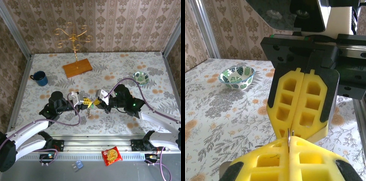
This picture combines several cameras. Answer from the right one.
### What would you say the width of the leaf-patterned bowl @ column 236, row 77 is?
11.9 centimetres

